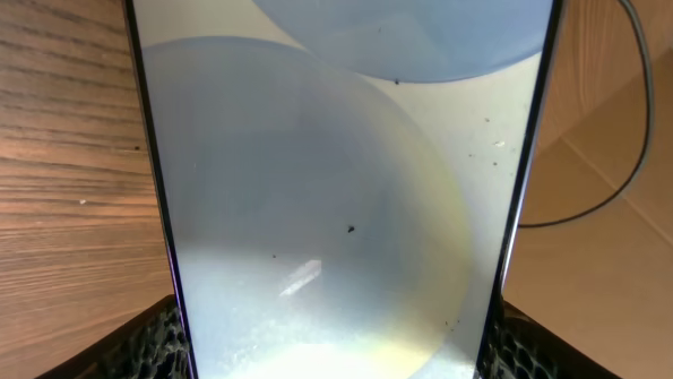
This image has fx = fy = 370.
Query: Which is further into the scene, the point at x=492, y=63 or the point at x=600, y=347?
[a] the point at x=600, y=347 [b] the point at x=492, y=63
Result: a
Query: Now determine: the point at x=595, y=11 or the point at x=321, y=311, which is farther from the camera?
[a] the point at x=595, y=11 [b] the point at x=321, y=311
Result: a
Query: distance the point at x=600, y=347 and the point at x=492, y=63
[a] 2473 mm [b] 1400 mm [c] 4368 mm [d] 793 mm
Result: d
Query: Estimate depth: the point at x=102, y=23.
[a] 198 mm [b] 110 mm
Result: b
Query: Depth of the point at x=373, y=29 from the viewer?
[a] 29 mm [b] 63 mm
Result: b
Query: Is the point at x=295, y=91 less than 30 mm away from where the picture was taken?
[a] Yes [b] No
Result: b
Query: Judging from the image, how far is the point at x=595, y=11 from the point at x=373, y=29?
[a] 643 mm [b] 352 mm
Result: b
